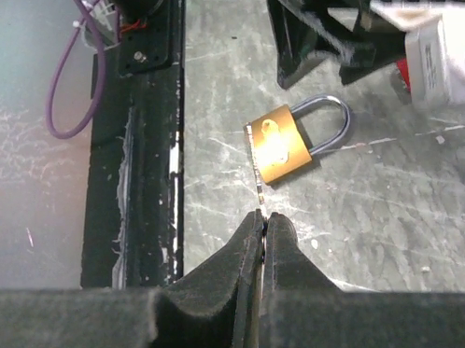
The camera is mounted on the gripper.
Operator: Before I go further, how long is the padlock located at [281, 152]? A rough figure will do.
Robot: Best guess, 10 centimetres.
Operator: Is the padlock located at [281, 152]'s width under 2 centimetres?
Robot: No.
